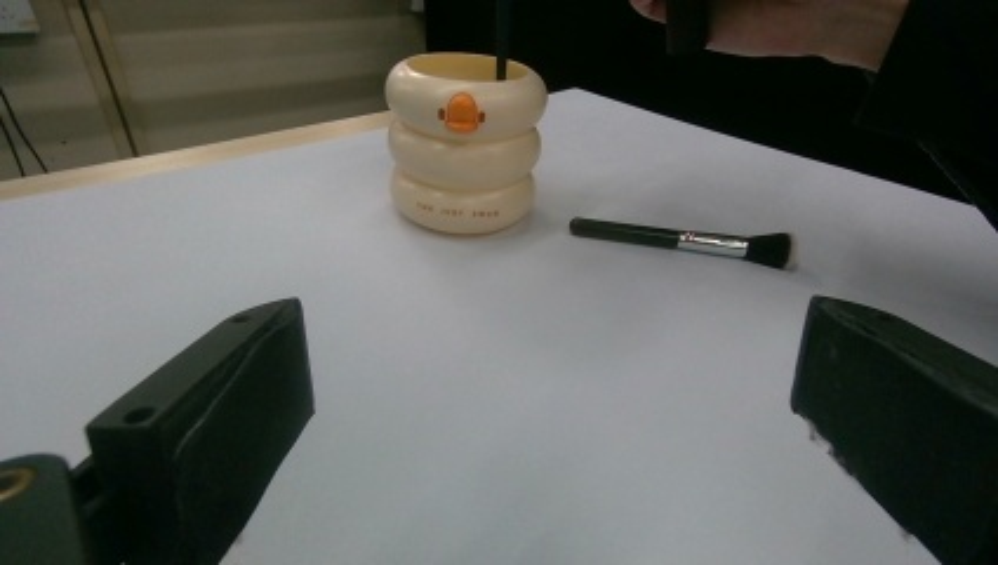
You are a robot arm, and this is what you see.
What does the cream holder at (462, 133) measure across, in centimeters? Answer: 9.7
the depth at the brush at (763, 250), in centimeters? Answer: 33.6
